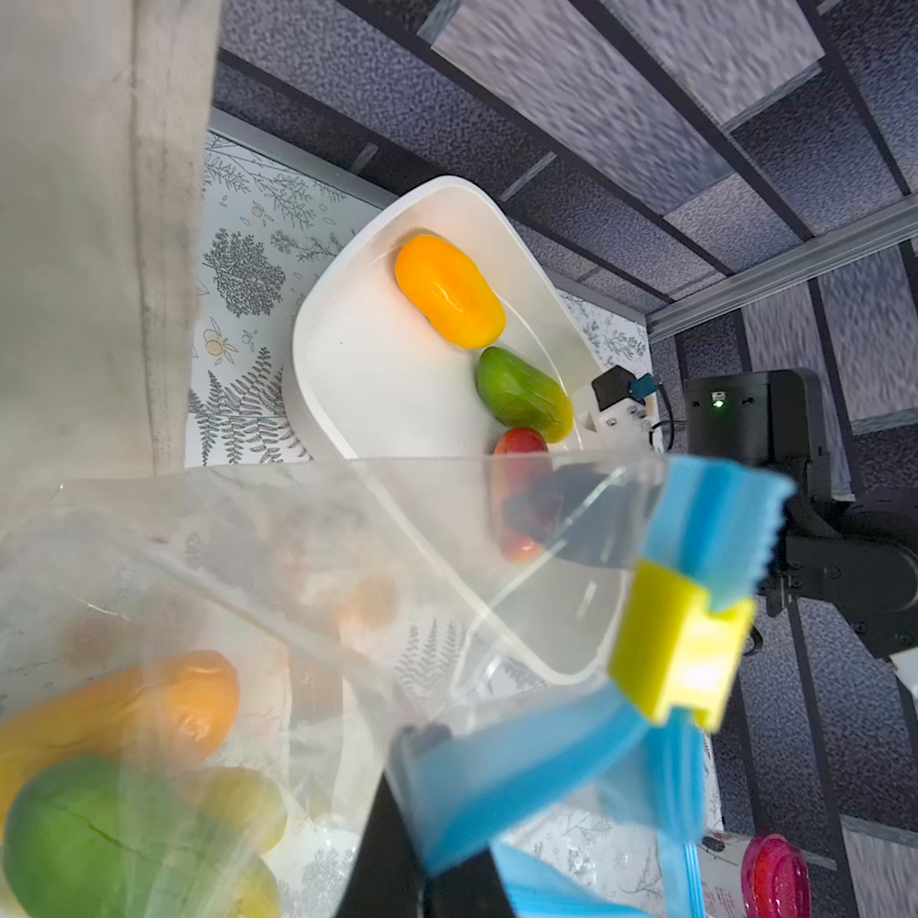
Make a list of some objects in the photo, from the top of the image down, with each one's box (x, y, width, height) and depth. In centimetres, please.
white plastic basin: [283, 177, 317, 282], 43.0 cm
orange vegetable: [395, 235, 111, 114], 44.1 cm
green mango: [476, 346, 97, 97], 47.9 cm
red tomato: [494, 428, 54, 27], 49.3 cm

